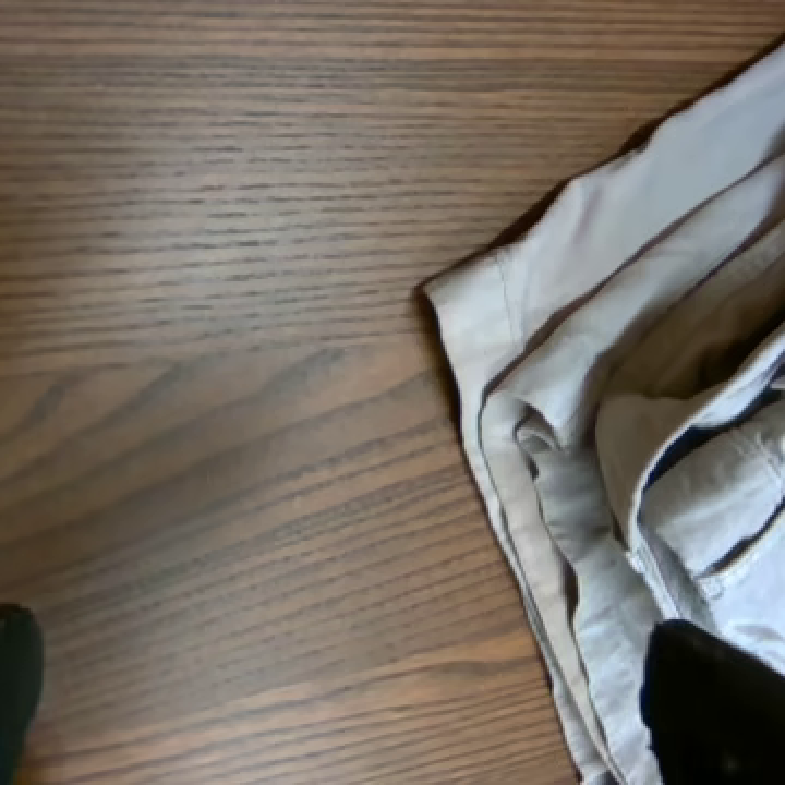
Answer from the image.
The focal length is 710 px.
- Quick sanity check: is the beige cloth located at (733, 439) closer than 9 cm to the end effector tips? True or false?
- false
